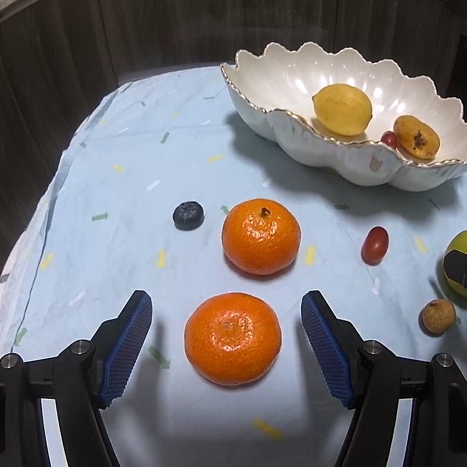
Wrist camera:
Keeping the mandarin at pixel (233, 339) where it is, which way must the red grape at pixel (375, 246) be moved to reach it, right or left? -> Left
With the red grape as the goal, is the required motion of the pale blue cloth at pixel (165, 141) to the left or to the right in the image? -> Right
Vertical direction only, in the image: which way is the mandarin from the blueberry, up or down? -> Down
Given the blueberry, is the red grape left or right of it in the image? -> Right
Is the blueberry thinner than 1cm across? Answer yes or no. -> No
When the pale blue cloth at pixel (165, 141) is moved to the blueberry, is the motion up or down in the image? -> Down
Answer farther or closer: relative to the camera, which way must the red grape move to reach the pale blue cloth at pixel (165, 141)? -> Farther
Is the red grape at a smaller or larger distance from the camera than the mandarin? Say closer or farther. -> Farther
